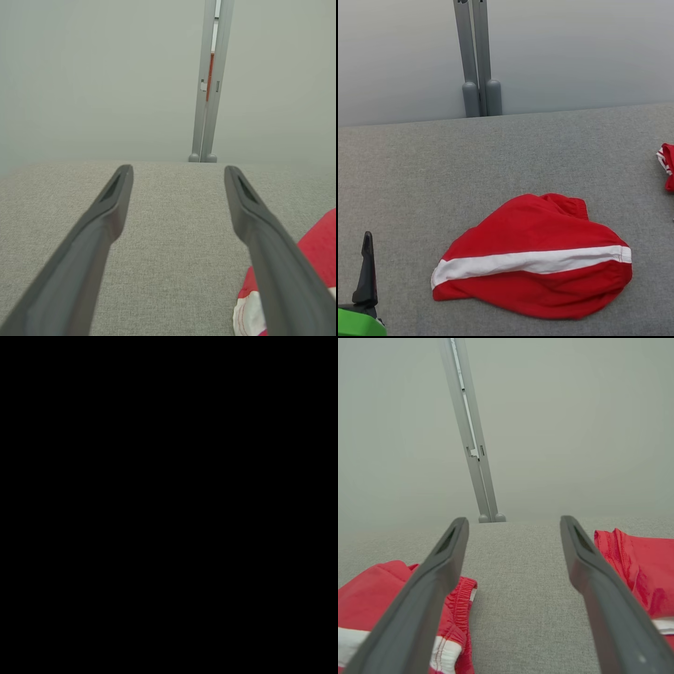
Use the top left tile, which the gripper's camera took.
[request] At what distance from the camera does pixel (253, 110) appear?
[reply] I'd say 77.4 centimetres.
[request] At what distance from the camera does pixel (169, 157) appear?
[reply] I'd say 84.6 centimetres.
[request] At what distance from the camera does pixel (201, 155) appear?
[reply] I'd say 84.9 centimetres.
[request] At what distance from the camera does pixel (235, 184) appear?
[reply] I'd say 9.2 centimetres.
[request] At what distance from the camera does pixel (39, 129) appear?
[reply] I'd say 76.3 centimetres.
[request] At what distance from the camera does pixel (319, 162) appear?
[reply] I'd say 88.8 centimetres.
